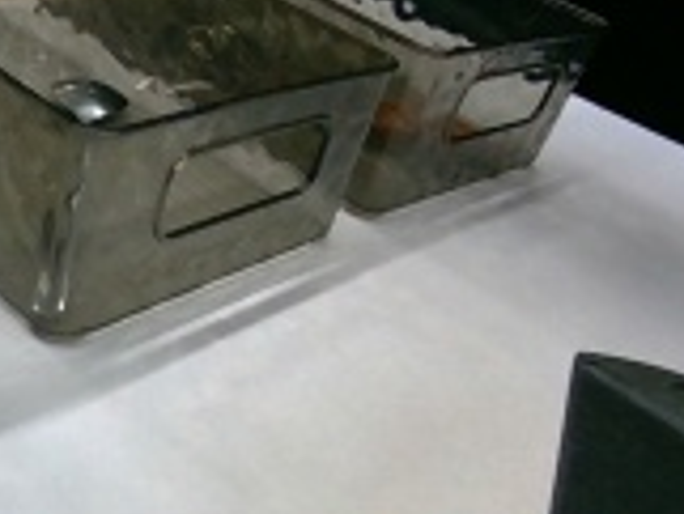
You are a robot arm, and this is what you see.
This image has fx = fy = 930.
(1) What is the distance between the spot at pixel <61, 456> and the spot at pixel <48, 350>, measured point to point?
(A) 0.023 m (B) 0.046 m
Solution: B
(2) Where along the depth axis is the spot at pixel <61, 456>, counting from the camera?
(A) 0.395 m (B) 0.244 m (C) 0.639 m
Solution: B
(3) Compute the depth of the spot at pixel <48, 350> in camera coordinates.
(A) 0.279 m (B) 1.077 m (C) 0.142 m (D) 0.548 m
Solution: A
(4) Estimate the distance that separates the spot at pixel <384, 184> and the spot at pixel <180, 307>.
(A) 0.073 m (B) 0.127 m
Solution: B
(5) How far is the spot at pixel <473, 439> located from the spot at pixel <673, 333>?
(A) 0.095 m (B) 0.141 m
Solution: B
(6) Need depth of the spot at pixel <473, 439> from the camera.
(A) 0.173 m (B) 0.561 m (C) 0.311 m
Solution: C
